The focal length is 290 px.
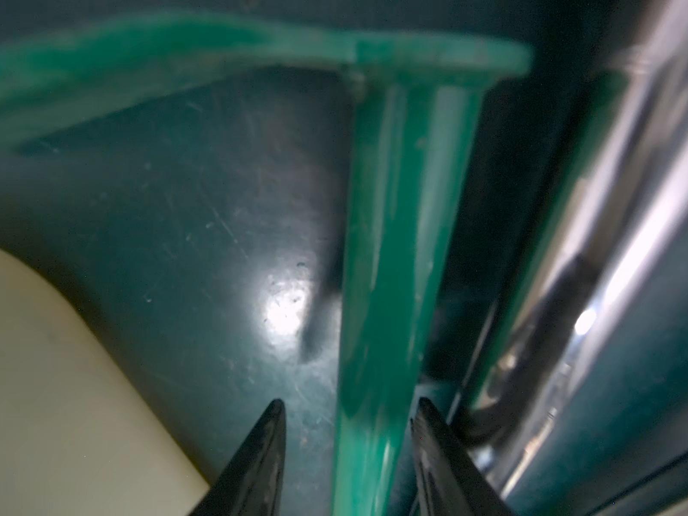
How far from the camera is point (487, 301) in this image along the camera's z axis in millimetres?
85

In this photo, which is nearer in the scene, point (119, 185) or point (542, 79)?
point (542, 79)

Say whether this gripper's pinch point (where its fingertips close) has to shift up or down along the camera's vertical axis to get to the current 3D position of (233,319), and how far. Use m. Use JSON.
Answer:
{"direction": "up", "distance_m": 0.030}

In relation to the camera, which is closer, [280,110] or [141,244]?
[280,110]

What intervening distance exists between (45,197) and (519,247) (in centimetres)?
13.4

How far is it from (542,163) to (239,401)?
0.419ft

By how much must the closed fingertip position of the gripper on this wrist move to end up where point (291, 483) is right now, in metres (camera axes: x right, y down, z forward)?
(-0.025, 0.053, 0.046)

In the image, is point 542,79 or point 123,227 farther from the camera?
point 123,227

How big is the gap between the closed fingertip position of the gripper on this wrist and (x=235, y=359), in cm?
4.4

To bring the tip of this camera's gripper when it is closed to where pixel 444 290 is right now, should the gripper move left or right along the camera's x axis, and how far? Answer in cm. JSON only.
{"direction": "right", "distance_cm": 3.0}

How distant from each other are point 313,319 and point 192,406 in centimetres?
7.4

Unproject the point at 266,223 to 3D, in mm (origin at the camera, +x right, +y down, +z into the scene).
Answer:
(-22, -9, 83)

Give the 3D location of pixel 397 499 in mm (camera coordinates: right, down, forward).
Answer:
(25, 104, 136)

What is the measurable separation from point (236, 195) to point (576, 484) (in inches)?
6.34

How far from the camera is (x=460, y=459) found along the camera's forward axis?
7.0cm

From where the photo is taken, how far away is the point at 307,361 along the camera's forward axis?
0.104 meters

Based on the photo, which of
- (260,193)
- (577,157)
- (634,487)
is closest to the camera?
(577,157)

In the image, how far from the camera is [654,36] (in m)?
0.039

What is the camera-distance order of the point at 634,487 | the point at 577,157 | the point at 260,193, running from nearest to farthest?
1. the point at 577,157
2. the point at 260,193
3. the point at 634,487

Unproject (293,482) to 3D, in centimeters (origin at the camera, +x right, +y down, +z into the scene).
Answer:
(-2.4, 10.1, 14.1)

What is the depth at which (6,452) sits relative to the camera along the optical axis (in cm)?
7.3

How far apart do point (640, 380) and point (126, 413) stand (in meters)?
0.175

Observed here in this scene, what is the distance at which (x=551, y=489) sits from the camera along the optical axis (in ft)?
0.391

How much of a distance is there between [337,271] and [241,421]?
84 mm

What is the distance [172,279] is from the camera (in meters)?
0.095

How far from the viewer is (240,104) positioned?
69 millimetres

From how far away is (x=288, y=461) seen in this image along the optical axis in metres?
0.134
